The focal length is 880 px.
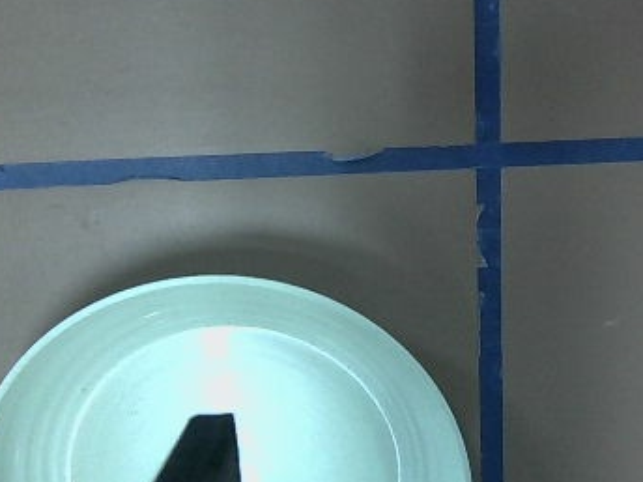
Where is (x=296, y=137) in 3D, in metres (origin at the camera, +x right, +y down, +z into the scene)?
(-0.009, -0.040, 0.341)

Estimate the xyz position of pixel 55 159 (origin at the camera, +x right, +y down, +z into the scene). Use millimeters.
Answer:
(-101, -31, 351)

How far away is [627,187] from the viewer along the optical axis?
0.336m

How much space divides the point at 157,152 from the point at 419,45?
109 mm

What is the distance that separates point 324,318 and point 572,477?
134 millimetres

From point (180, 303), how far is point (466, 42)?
0.148 meters

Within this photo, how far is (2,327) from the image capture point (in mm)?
371

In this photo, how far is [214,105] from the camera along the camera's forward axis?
13.40 inches

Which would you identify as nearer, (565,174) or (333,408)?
(565,174)

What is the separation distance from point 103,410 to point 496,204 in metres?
0.179

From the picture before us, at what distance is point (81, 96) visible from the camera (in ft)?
1.126

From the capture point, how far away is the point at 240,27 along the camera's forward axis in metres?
0.332

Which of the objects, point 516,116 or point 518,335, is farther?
point 518,335

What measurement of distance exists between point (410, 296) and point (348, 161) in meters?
0.061

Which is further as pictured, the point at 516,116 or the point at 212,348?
the point at 212,348

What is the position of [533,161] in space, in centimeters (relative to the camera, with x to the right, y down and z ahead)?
(8.3, -3.1, 33.6)

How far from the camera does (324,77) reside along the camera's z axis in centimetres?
33.4

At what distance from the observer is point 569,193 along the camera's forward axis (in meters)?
0.339

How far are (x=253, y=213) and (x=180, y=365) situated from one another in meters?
0.068

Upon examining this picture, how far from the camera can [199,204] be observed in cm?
35.1

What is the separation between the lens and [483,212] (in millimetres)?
343
